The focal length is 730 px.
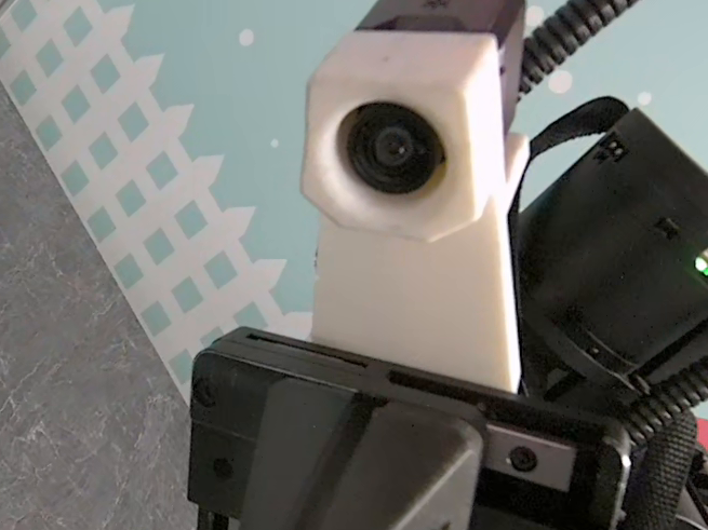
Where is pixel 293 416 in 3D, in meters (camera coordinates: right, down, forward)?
(-0.014, 0.031, 0.159)

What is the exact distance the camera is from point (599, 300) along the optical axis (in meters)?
0.229

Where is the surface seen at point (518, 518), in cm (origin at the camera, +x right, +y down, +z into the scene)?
(3.5, 5.4, 17.5)

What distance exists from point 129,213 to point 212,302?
0.441ft

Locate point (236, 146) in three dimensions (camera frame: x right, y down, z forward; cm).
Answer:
(-12.5, -11.4, 74.2)

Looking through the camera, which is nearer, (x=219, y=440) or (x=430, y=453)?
(x=430, y=453)

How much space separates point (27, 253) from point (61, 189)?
124 millimetres

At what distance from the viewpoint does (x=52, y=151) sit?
0.792m

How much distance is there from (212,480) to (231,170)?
1.905 ft

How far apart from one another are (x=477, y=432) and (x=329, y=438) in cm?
3.1

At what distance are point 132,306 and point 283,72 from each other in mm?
291

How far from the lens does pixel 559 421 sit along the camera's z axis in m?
0.174

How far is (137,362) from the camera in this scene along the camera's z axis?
699 mm

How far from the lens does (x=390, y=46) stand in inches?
5.61

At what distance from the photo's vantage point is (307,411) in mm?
161

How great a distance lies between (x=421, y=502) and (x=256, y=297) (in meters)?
0.625

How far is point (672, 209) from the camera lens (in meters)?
0.224

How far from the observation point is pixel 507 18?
0.144m

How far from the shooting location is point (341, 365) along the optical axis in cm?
18.2
